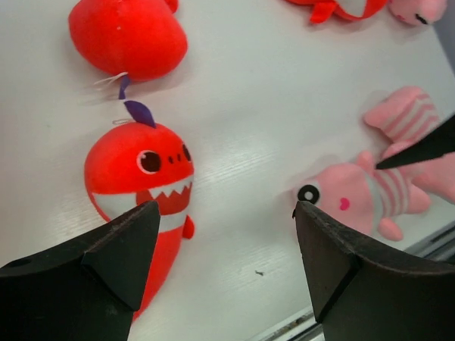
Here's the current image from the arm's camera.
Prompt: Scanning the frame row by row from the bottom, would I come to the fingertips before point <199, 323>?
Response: no

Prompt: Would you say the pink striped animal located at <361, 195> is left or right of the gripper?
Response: right

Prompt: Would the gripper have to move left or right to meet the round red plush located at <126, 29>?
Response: left

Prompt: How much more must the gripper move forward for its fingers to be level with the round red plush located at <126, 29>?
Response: 23.3cm

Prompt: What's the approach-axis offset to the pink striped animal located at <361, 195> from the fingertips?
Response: 13.4cm

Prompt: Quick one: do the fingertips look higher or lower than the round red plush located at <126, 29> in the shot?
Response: lower

